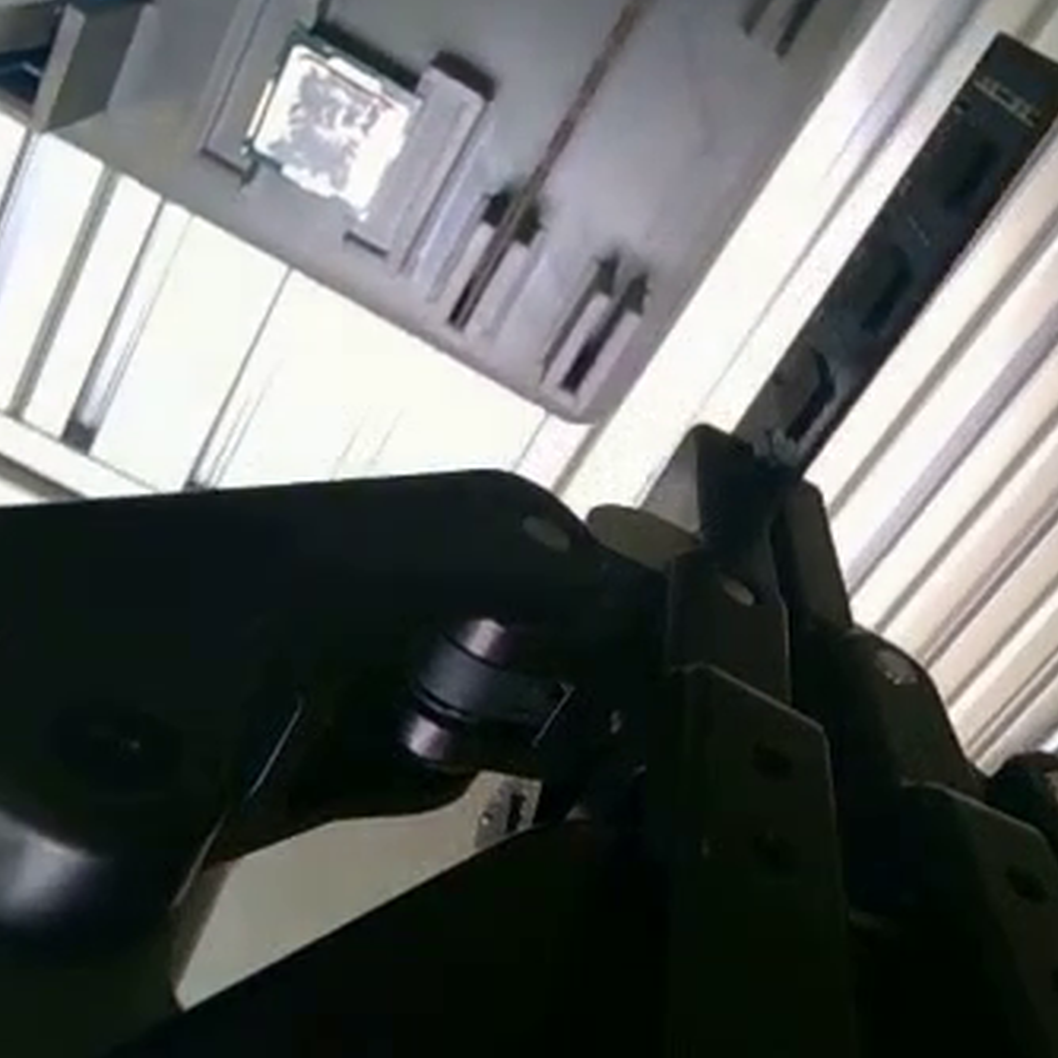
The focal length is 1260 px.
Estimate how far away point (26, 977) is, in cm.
6.6
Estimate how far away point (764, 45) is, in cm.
32.7
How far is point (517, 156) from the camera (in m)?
0.342
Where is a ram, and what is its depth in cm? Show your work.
Pixel: (917, 235)
Endpoints: (768, 447), (1041, 54)
Span in the image = sqrt((1041 - 768)^2 + (447 - 54)^2) = 479 px
Actual span ≈ 5.3 cm
Depth = focal length * actual span / span in the image = 1260 * 5.3 / 479 = 13.9 cm
